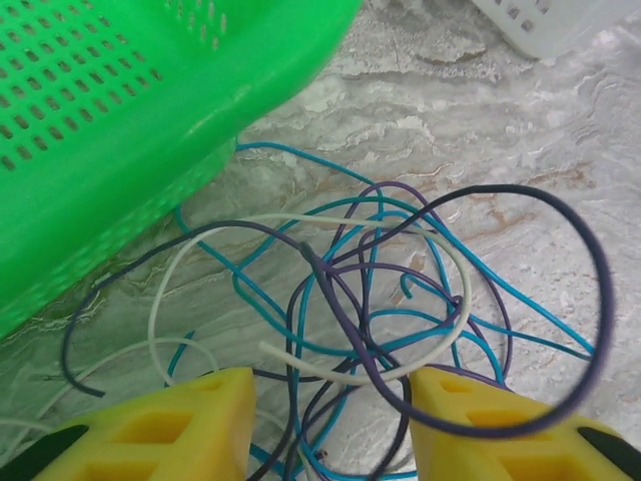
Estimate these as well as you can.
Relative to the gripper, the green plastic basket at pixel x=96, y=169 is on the left.
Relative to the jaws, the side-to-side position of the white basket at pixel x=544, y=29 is 10 cm to the right.
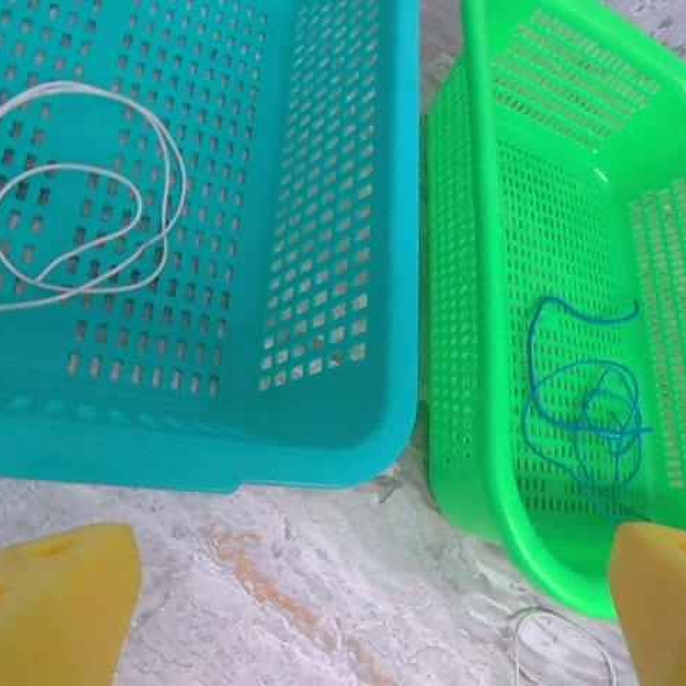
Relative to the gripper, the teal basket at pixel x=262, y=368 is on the left.
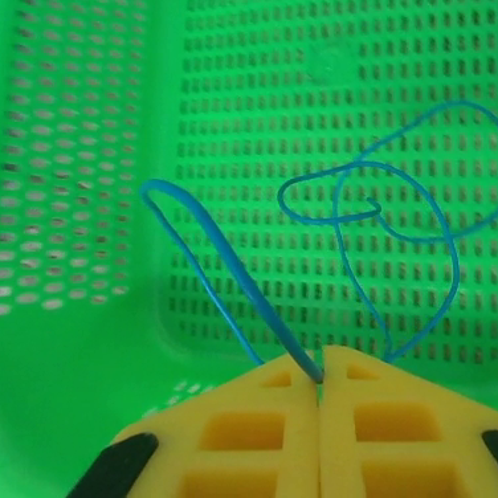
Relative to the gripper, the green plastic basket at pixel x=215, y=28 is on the left.
